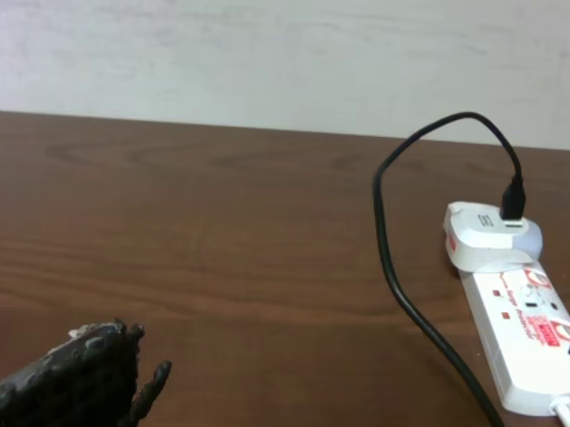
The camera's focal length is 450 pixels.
the white adapter at column 529, row 333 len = 158 millimeters
the white adapter at column 529, row 333 depth estimate = 292 millimeters
